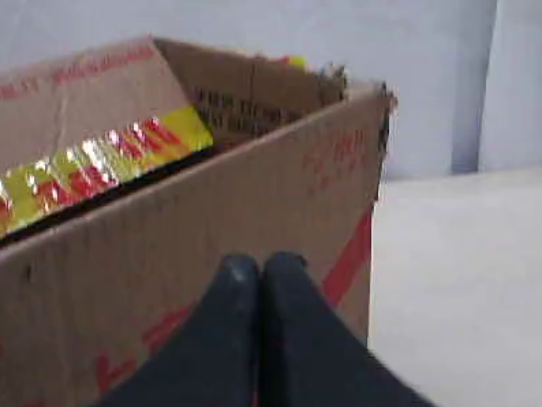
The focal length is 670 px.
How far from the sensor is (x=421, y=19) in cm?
70.2

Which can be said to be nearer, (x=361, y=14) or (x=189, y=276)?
(x=189, y=276)

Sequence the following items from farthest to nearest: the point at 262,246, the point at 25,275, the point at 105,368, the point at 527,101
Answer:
the point at 527,101
the point at 262,246
the point at 105,368
the point at 25,275

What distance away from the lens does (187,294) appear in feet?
0.919

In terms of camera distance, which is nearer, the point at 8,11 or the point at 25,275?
the point at 25,275

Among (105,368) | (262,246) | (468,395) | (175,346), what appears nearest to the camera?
(175,346)

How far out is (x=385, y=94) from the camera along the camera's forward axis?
35.7cm

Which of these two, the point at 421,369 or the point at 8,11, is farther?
the point at 8,11

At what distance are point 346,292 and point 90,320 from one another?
0.606ft

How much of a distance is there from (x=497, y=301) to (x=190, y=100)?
0.962 feet

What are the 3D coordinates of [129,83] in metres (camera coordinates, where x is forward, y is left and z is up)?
(0.424, 0.091, 0.077)

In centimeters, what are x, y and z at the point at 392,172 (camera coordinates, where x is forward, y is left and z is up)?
(76.3, -13.6, 3.5)

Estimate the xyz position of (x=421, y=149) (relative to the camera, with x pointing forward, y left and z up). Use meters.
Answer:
(0.756, -0.167, 0.061)

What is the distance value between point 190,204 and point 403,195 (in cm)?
48.8

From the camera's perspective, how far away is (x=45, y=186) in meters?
0.368

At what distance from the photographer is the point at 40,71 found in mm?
392

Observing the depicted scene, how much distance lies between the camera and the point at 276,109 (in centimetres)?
40.7

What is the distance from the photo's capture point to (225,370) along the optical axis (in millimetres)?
79

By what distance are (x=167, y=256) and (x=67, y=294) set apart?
4.5cm

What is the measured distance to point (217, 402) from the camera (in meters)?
0.071

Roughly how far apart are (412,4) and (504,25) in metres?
0.099

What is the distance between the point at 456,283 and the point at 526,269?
0.065 meters

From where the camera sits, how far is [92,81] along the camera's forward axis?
1.344 ft
